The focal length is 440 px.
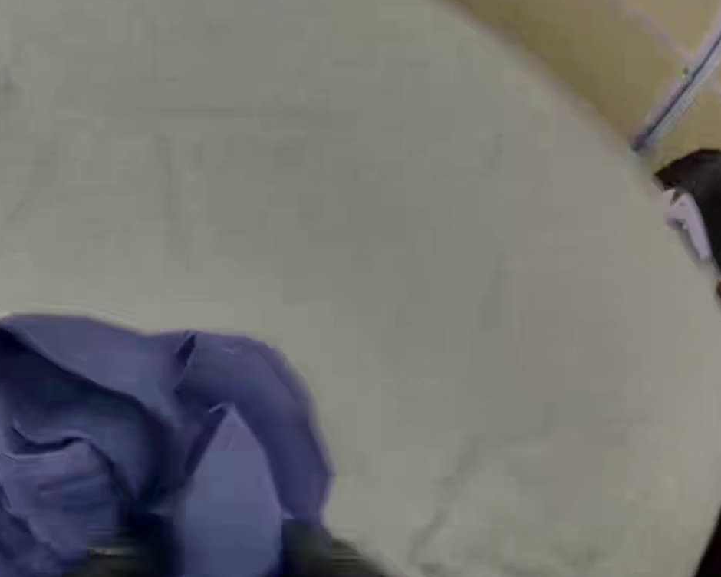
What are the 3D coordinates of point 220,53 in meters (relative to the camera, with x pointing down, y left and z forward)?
(-0.187, 0.097, 0.300)

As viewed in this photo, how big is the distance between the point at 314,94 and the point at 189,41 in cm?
11.2

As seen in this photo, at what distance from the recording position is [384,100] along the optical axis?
0.35 metres

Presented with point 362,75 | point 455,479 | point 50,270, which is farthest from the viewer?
point 362,75

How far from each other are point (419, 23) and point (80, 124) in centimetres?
57.6

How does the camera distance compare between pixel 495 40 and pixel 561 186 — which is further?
pixel 495 40

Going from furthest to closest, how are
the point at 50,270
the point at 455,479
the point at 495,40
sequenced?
the point at 495,40, the point at 455,479, the point at 50,270

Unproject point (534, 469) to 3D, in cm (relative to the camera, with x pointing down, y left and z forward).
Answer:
(8.5, -9.1, 19.9)

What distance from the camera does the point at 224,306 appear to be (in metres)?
0.17

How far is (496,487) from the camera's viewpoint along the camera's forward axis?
0.18 meters

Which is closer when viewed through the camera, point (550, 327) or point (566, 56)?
point (550, 327)

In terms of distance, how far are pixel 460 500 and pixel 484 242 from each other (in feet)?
0.55

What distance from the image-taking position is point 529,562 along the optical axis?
16.8 centimetres

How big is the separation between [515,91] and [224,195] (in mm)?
523

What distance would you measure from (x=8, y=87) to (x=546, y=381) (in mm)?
370

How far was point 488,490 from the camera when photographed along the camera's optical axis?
0.18 m

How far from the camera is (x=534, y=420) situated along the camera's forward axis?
21.7 centimetres

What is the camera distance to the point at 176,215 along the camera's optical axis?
0.19 meters

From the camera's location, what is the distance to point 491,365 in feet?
0.73

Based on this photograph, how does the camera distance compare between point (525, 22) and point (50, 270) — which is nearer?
point (50, 270)

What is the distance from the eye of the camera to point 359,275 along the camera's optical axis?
0.703 feet

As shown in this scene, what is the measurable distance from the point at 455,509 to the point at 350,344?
0.08 m

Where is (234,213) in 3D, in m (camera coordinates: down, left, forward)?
(-0.037, 0.059, 0.203)
